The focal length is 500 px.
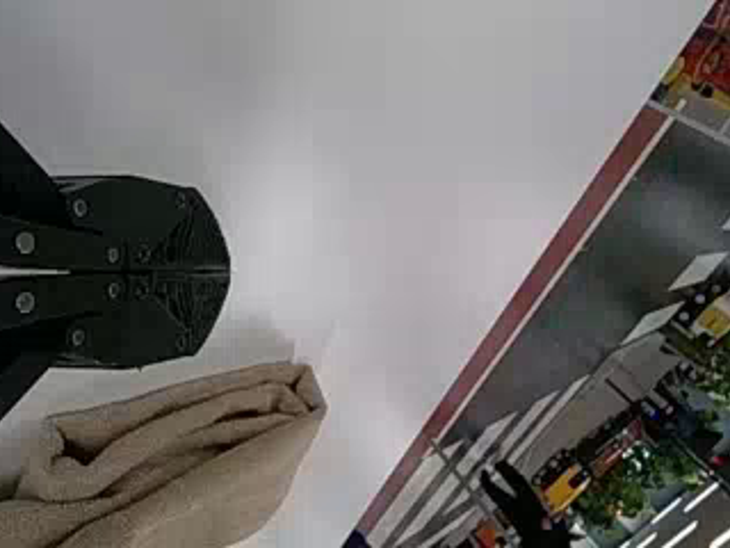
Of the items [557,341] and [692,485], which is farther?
[692,485]

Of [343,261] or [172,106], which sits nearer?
[172,106]

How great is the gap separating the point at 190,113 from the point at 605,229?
3.334m

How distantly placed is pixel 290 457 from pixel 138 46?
28.6cm

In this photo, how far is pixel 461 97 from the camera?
11.67 inches

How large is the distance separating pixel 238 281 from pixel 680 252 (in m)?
5.584

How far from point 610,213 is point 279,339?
3.117m

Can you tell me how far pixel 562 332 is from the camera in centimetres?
404.7

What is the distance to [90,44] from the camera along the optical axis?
0.174m

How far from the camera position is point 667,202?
11.520ft

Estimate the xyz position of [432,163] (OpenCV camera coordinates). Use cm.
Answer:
(4.4, -7.2, 32.0)

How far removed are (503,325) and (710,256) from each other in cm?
440.2

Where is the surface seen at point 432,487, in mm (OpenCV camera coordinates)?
(634, 1995, 4585)

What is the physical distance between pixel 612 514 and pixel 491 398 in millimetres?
6703

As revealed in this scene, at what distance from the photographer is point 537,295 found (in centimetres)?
309.6

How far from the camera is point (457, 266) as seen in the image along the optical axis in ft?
1.407

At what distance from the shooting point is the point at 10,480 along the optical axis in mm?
288

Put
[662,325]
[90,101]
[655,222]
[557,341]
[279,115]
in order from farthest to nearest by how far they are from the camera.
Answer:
[662,325], [557,341], [655,222], [279,115], [90,101]

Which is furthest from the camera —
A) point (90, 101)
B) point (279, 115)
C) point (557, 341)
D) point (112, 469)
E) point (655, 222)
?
point (557, 341)

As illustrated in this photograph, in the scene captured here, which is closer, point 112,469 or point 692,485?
point 112,469

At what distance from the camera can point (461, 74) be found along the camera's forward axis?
11.19 inches

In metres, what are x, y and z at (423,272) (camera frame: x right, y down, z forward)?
(0.048, -0.001, 0.404)

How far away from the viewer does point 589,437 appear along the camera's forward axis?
8.446 m
